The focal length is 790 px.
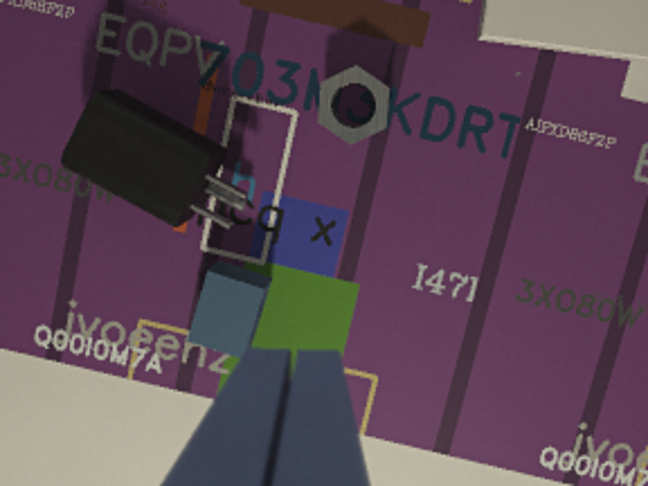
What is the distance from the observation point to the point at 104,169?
0.29m

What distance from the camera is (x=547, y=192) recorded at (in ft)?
1.00

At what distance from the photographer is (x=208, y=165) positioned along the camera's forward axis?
11.31 inches

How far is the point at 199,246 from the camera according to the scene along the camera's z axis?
32.4 cm

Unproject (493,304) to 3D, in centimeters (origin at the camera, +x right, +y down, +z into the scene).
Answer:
(6.9, 2.5, 31.6)

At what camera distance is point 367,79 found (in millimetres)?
290

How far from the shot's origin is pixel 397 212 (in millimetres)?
312

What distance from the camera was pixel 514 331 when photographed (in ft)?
1.04

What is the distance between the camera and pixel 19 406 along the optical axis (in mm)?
346

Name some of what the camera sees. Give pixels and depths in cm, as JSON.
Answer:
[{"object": "charger", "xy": [149, 160], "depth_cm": 28.6}, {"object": "nut", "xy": [329, 104], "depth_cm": 29.3}, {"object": "block", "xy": [228, 309], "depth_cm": 30.9}]
